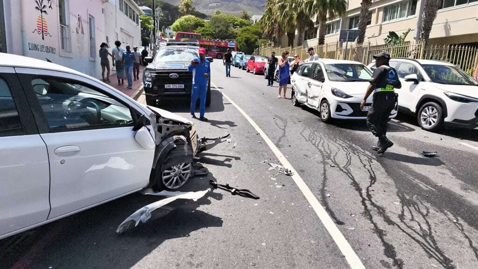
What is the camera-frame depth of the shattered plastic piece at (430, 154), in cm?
641.8
